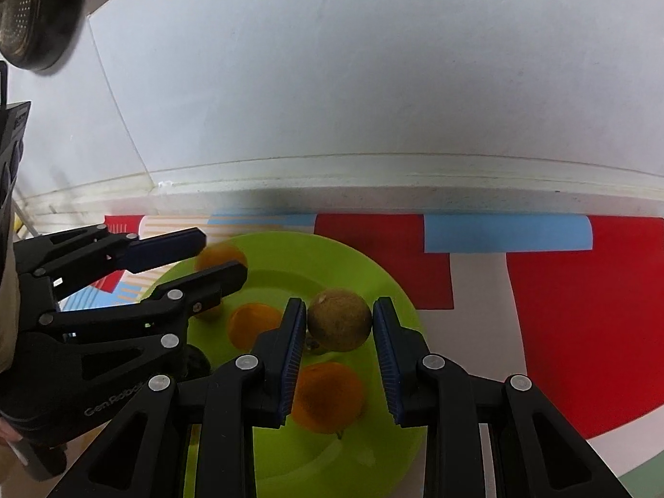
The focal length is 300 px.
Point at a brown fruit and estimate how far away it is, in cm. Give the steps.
Pixel: (340, 319)
Edge pixels: (337, 352), (341, 288)
Size in pixels = √((341 - 337)² + (352 - 288)²) = 64 px
Real size ≈ 2.4 cm
Distance from the camera = focal length × real size / size in pixels = 300 × 2.4 / 64 = 11.2 cm
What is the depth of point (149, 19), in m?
0.149
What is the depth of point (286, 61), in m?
0.174
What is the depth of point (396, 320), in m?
0.094
